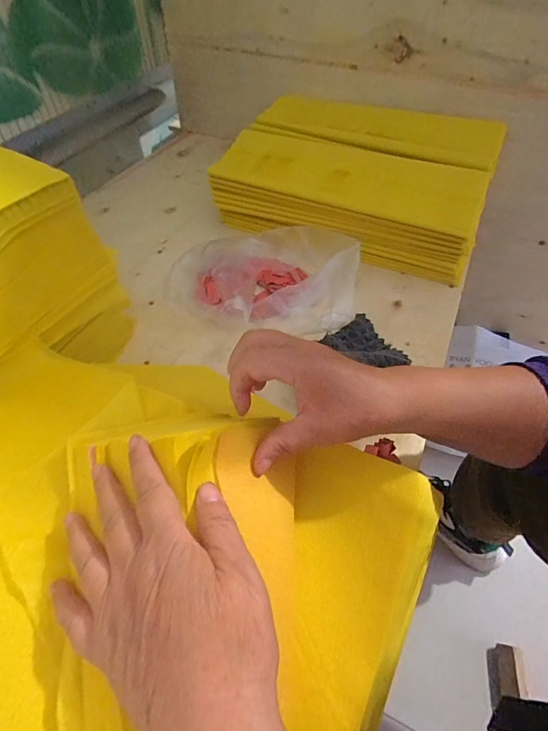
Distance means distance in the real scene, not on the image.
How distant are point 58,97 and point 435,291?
0.628 meters

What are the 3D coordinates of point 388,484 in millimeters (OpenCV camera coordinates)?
(85, 89, 279)

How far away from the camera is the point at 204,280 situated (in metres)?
0.443

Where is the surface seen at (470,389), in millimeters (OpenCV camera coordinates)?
(142, 17, 271)

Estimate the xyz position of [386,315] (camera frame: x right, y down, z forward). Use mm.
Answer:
(143, -63, 478)

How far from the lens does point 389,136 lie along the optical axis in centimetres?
55.9

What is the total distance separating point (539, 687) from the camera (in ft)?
1.838

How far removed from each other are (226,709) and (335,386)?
0.543 feet

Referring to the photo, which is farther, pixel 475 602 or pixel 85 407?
pixel 475 602

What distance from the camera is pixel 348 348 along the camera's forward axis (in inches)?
17.31

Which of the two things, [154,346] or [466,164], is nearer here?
[154,346]

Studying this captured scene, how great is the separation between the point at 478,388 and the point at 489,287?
2.018 ft

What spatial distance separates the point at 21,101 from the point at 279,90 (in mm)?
448

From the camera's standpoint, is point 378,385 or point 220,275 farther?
point 220,275

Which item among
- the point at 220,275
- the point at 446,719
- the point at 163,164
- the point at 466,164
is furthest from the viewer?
the point at 163,164

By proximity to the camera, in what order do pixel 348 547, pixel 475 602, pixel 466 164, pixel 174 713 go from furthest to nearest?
pixel 475 602, pixel 466 164, pixel 348 547, pixel 174 713

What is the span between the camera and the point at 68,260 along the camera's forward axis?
0.333m

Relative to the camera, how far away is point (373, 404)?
24.8 cm

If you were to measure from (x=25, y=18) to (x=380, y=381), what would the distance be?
657mm

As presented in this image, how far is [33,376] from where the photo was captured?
0.318m

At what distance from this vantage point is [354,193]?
0.504 meters

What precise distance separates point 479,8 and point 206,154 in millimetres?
488

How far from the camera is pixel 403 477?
0.278m
